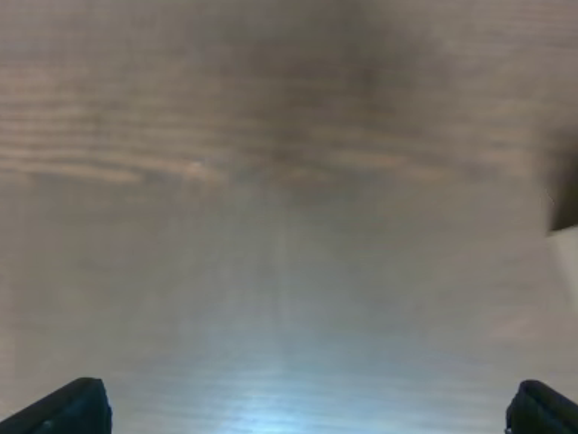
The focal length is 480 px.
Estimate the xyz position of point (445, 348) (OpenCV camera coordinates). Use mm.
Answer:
(104, 88, 314)

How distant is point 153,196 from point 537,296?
0.27 m

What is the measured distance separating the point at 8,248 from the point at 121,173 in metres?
0.09

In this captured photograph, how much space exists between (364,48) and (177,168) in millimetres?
157

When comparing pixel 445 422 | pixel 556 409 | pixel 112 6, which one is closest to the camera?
pixel 556 409

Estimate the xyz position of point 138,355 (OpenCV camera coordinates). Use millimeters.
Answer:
(-100, 93, 323)

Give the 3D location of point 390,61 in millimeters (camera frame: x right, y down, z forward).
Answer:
(72, -110, 343)

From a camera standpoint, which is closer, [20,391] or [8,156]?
[20,391]

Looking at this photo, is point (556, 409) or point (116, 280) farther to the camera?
point (116, 280)

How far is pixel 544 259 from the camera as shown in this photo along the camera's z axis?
319 mm

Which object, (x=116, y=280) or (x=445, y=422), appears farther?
(x=116, y=280)

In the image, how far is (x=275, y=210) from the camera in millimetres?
333

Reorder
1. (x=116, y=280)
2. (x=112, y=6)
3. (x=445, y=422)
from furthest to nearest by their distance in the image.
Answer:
(x=112, y=6)
(x=116, y=280)
(x=445, y=422)

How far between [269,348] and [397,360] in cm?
8.5

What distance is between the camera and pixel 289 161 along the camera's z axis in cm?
33.7

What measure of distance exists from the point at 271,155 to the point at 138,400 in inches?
7.38

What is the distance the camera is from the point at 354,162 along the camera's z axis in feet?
1.10

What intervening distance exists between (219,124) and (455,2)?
190mm

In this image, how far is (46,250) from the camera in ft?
1.10

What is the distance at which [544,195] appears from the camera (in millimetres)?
326

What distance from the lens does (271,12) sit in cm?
35.2

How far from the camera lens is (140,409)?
31.8 centimetres

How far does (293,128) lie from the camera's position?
1.115 feet
